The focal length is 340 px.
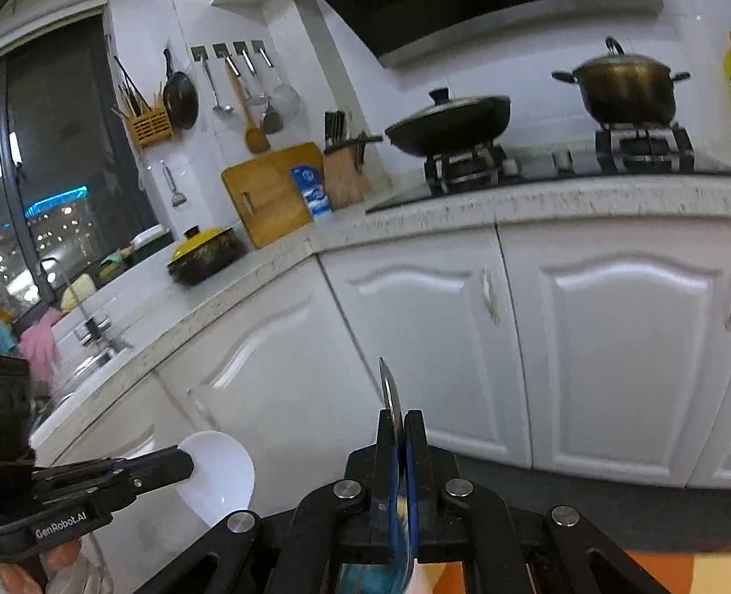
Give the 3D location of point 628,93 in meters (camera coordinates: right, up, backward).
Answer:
(0.480, 0.411, -0.411)

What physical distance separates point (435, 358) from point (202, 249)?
0.70 metres

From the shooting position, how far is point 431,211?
1.806 feet

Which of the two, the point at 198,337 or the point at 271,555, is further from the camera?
the point at 198,337

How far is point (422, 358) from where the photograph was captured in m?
0.79

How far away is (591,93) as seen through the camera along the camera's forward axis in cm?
48.2

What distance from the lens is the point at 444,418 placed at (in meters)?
0.86

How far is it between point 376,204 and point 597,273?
0.54 metres

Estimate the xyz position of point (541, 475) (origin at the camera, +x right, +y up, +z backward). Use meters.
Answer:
(0.474, -0.478, -0.737)

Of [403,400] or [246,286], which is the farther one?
[403,400]

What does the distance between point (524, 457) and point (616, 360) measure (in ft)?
1.35

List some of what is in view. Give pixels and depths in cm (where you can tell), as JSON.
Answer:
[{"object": "bronze lidded pot", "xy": [622, 87], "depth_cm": 41.3}, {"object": "black lidded wok", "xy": [449, 120], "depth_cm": 63.8}, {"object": "dark floor strip", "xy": [609, 489], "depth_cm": 59.0}, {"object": "speckled bench", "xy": [554, 197], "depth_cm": 41.3}, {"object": "black gas hob", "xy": [554, 164]}, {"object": "white cabinet doors", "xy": [625, 341], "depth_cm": 44.8}]

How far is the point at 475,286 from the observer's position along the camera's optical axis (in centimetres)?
59.8

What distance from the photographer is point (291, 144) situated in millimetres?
1106

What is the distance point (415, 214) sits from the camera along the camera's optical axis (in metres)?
0.57

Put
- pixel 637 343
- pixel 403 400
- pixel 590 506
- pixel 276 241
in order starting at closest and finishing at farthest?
1. pixel 637 343
2. pixel 590 506
3. pixel 403 400
4. pixel 276 241

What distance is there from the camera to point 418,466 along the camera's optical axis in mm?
85

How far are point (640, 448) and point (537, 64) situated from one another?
1.04m
